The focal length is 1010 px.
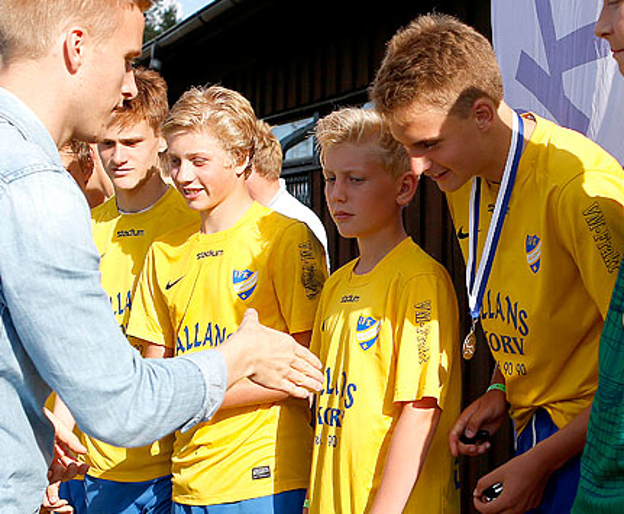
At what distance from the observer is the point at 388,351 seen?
8.89 feet

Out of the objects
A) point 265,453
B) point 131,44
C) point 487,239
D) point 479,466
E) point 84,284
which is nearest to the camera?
point 84,284

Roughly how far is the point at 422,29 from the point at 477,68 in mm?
212

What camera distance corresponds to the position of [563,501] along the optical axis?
7.68ft

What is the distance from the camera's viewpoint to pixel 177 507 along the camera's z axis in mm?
3111

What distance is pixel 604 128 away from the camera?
2844 mm

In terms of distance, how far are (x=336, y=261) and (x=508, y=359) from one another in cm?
418

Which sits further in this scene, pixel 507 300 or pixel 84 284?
pixel 507 300

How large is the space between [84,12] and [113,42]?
0.29 feet

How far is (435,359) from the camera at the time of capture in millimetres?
2609

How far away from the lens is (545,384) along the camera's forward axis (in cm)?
241

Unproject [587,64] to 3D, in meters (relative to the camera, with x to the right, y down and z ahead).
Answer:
(0.77, -0.54, 2.92)

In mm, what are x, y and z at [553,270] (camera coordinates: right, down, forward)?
(559, 32, 2364)

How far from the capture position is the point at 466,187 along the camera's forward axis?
8.75 ft

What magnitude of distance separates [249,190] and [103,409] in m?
2.16

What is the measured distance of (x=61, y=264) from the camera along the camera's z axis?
1736mm

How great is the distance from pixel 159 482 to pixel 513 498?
59.8 inches

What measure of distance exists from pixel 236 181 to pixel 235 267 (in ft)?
0.96

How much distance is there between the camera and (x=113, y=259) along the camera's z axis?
3861 mm

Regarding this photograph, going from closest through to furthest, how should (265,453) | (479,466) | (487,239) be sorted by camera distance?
1. (487,239)
2. (265,453)
3. (479,466)

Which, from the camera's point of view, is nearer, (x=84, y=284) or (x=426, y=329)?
(x=84, y=284)

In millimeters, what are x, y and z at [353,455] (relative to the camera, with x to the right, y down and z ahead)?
(113, 532, 2686)
